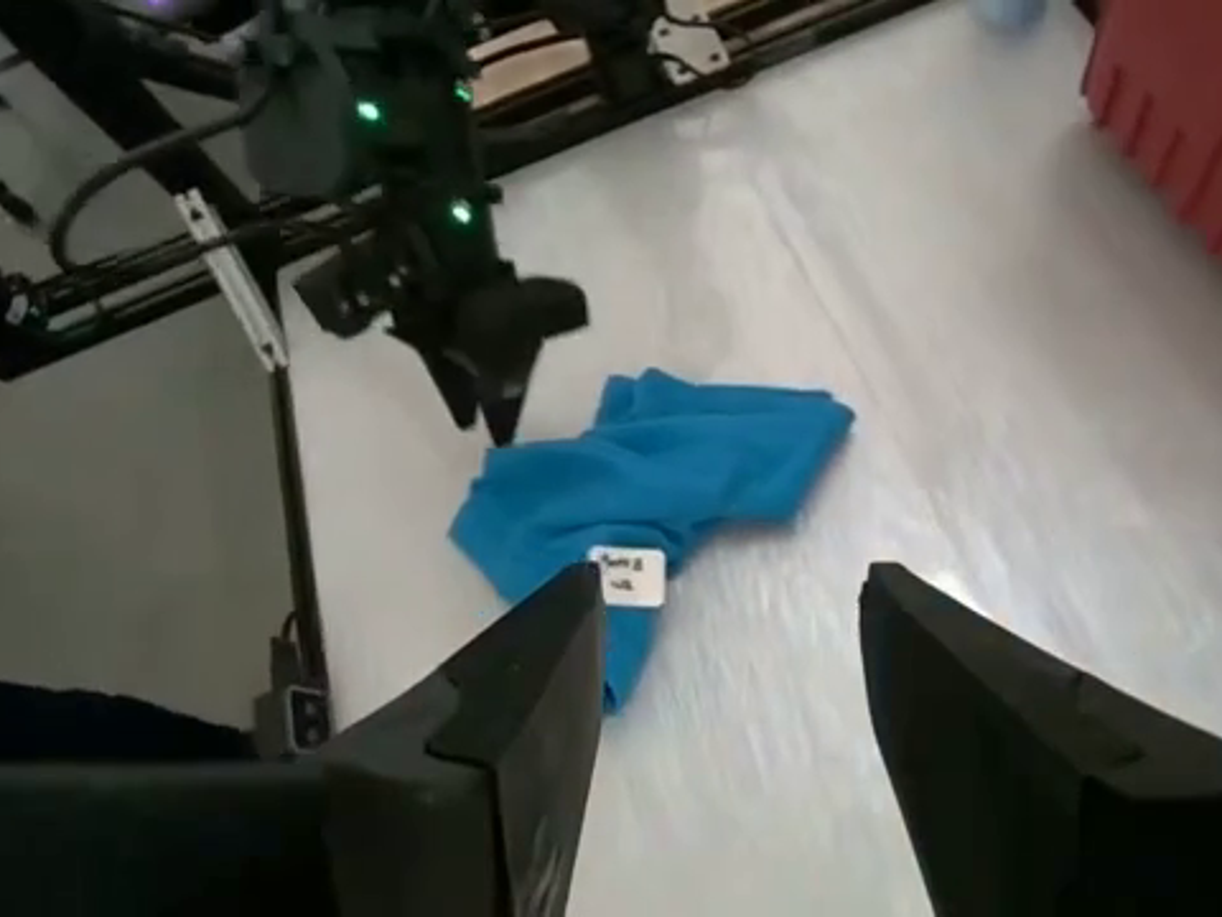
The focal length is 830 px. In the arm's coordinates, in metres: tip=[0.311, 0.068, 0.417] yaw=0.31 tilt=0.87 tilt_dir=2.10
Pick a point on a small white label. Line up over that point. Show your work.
Small white label: pixel (632, 564)
Where the gripper would land: (851, 824)
Offset right in the image: about -0.123 m
Offset up in the image: about 0.158 m
Image right, in the arm's axes = (cos(yaw), sin(yaw)) = (cos(0.31), sin(0.31)) = (0.952, 0.305)
Image up, in the arm's axes = (-sin(yaw), cos(yaw)) = (-0.305, 0.952)
Move = offset right * image right + offset up * image up = -0.123 * (0.952, 0.305) + 0.158 * (-0.305, 0.952) = (-0.165, 0.113) m
Goal = tip + move = (0.311, 0.068) + (-0.165, 0.113) = (0.146, 0.181) m
Distance to move = sqrt((-0.165)^2 + 0.113^2) = 0.200 m
Lined up before the move (within 0.02 m)? 0.200 >= 0.02, so no
